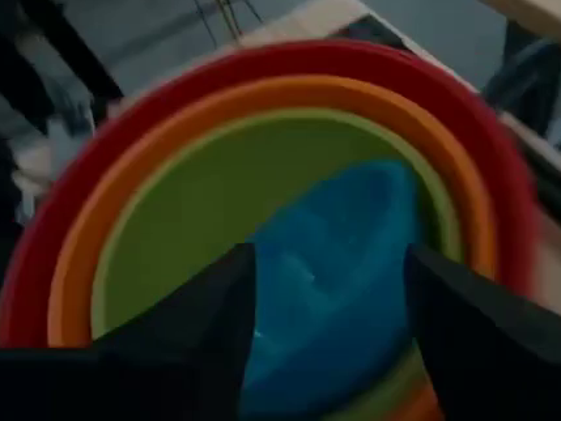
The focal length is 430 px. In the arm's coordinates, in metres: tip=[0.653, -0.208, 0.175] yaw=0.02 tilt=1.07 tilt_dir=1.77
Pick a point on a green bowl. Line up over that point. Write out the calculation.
Green bowl: at (195, 199)
Spot straight below the gripper: (372, 350)
Offset right in the image ~ -0.104 m
Offset up in the image ~ 0.113 m
Image right, in the arm's axes = (cos(yaw), sin(yaw)) = (cos(0.02), sin(0.02)) = (1.000, 0.020)
Image up, in the arm's axes = (-sin(yaw), cos(yaw)) = (-0.020, 1.000)
Move = offset right * image right + offset up * image up = -0.104 * (1.000, 0.020) + 0.113 * (-0.020, 1.000) = (-0.106, 0.111) m
New position = tip + move = (0.653, -0.208) + (-0.106, 0.111) = (0.547, -0.097) m
Distance to move = sqrt((-0.106)**2 + 0.111**2) = 0.153 m
Lined up before moving (within 0.02 m)? 0.153 >= 0.02, so no
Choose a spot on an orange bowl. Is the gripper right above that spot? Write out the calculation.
Orange bowl: at (300, 92)
Spot straight below the gripper: (372, 350)
Offset right in the image ~ -0.026 m
Offset up in the image ~ 0.165 m
Image right, in the arm's axes = (cos(yaw), sin(yaw)) = (cos(0.02), sin(0.02)) = (1.000, 0.020)
Image up, in the arm's axes = (-sin(yaw), cos(yaw)) = (-0.020, 1.000)
Move = offset right * image right + offset up * image up = -0.026 * (1.000, 0.020) + 0.165 * (-0.020, 1.000) = (-0.029, 0.164) m
New position = tip + move = (0.653, -0.208) + (-0.029, 0.164) = (0.624, -0.044) m
Distance to move = sqrt((-0.029)**2 + 0.164**2) = 0.167 m
Lined up (within 0.02 m)? 0.167 >= 0.02, so no
